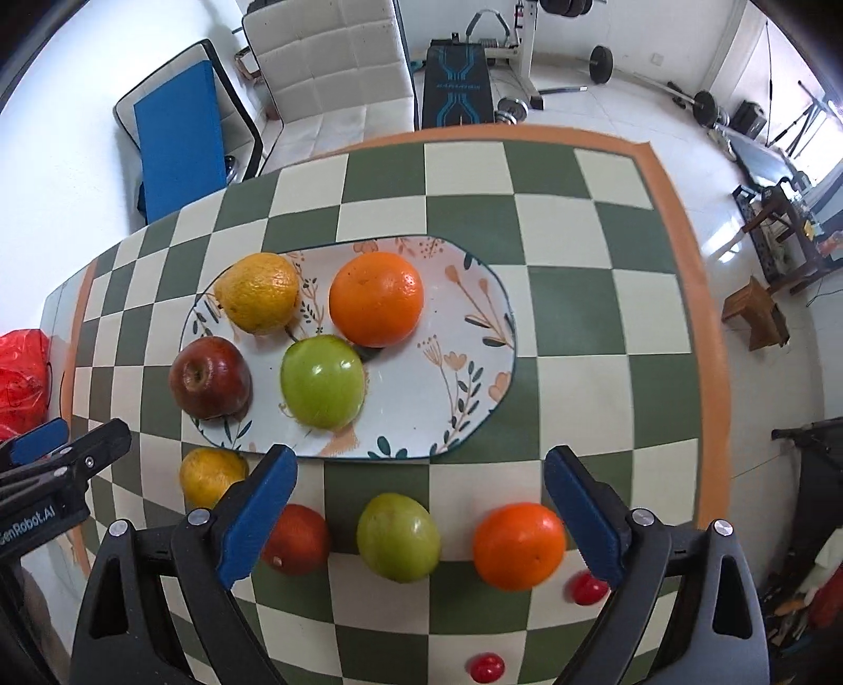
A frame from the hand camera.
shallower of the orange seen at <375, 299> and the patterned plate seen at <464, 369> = orange
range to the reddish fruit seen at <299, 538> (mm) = 177
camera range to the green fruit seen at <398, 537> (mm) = 173
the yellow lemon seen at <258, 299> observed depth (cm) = 19.6
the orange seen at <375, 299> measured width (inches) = 2.4
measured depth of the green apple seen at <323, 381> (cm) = 19.0
